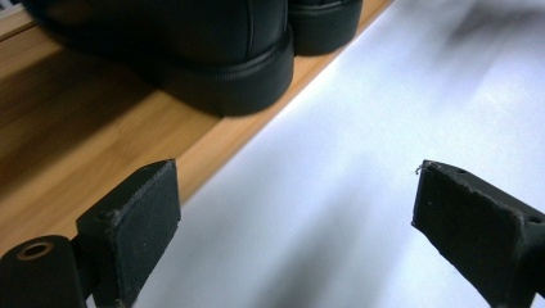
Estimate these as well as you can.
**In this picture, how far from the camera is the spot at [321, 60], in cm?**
~21.7 cm

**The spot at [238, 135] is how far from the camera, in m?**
~0.179 m

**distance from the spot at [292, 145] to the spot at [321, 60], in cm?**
~7.9 cm

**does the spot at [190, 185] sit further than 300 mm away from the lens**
no

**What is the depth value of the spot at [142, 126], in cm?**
~18.2 cm

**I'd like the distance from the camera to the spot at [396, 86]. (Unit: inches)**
~8.4 in

